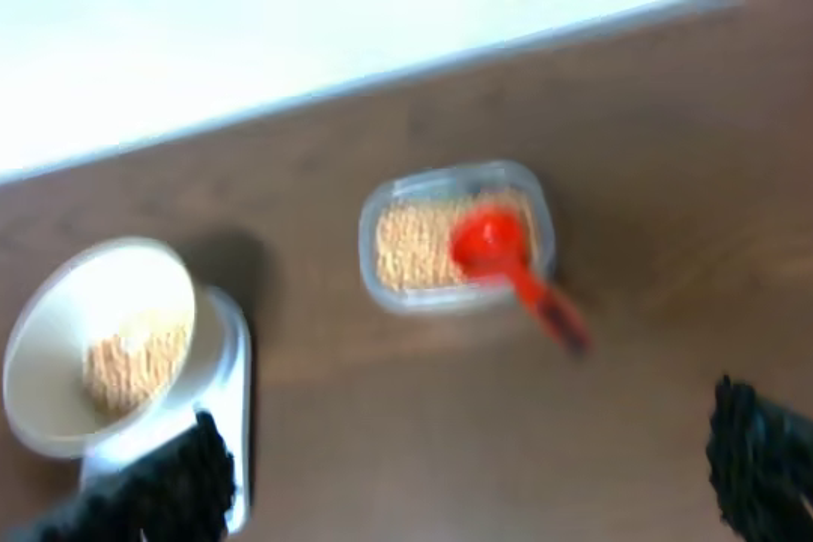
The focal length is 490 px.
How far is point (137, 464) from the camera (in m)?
0.075
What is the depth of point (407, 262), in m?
0.425
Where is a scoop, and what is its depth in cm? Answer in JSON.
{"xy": [488, 238], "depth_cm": 42.1}
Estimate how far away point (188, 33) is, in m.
0.499
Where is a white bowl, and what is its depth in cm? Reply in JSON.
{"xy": [127, 277], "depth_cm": 44.2}
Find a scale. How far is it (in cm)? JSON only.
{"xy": [223, 399], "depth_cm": 43.2}
